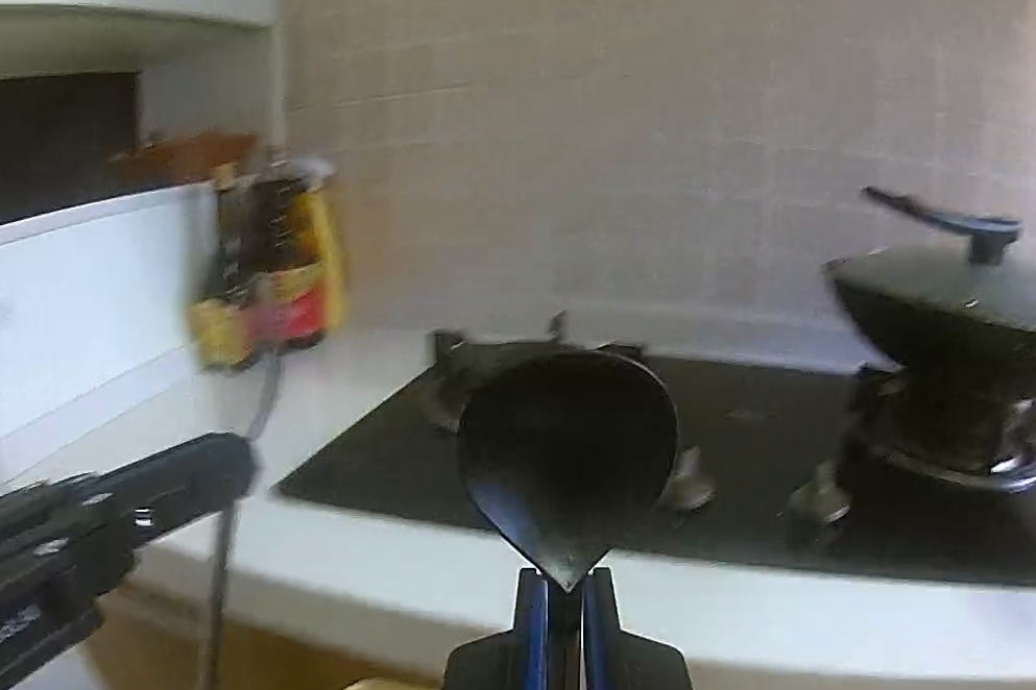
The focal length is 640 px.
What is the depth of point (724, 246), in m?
0.793
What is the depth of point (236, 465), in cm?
15.8
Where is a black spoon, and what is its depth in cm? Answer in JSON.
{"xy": [553, 506], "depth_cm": 11.7}
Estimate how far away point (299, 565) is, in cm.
39.2
